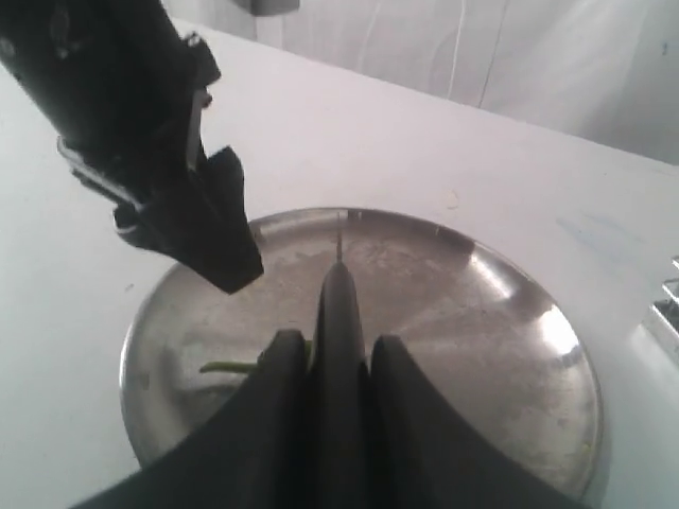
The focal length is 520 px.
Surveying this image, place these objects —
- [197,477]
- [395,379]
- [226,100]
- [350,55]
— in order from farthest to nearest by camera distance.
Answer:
[350,55] → [226,100] → [395,379] → [197,477]

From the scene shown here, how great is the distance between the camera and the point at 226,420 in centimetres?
7.7

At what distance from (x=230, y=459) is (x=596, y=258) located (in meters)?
0.365

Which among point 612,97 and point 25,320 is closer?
point 25,320

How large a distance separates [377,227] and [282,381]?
31.0cm

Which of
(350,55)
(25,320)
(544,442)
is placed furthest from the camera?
(350,55)

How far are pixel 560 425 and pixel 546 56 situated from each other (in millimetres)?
535

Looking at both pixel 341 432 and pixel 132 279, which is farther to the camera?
pixel 132 279

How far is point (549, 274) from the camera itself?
0.360 m

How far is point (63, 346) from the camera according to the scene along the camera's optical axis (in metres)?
0.330

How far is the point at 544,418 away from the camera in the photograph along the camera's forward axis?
0.268 meters

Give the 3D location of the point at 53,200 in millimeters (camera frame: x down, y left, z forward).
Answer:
(-29, 253, 468)

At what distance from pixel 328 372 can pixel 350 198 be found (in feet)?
1.203

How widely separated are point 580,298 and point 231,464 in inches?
12.68

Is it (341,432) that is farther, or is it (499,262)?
(499,262)

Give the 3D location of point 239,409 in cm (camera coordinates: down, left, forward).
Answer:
(2.7, 1.5, 8.0)

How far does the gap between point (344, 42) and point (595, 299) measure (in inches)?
25.09

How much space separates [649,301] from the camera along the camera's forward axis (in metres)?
0.337

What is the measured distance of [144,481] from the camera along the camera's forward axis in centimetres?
6.3

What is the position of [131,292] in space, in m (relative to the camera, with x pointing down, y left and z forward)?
(0.041, 0.145, 0.367)

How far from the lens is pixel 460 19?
70.9cm

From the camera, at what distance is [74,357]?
32.2 cm

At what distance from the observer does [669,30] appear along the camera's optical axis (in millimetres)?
570
